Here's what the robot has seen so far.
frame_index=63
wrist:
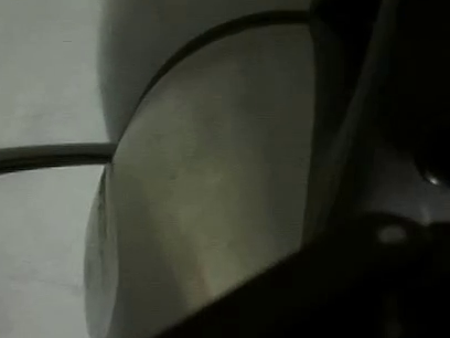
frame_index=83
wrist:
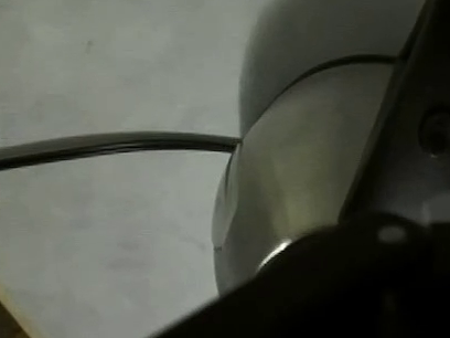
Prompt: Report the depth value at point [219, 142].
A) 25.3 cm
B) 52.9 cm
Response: B

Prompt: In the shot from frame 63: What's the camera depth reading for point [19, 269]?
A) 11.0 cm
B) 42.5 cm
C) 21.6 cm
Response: B

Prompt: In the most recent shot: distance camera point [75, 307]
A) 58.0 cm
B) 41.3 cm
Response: A

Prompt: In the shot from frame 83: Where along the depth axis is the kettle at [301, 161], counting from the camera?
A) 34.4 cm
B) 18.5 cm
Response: A

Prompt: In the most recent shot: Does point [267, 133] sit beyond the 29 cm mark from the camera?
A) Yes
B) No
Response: A

